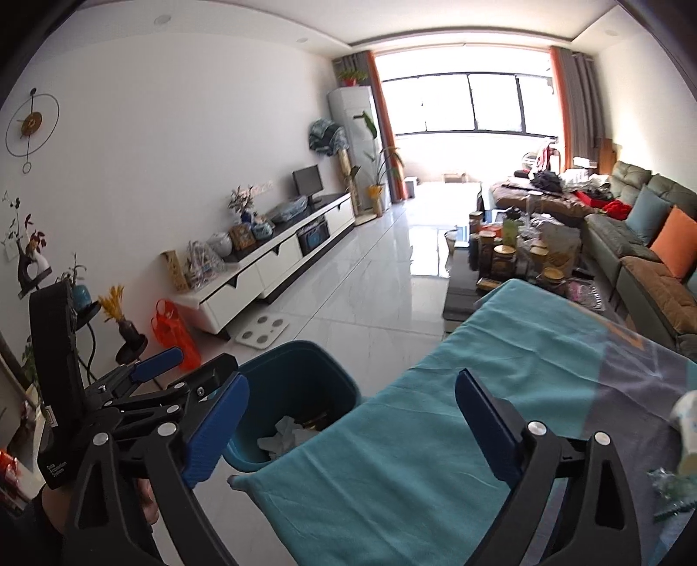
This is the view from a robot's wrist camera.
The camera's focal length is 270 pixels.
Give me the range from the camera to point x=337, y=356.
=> ~131.6 centimetres
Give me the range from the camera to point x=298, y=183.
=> ~240.3 centimetres
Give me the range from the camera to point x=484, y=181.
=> ~399.9 centimetres
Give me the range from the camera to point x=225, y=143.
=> ~164.4 centimetres
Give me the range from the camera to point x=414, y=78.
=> ~343.6 centimetres
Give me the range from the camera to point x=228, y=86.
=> ~148.9 centimetres
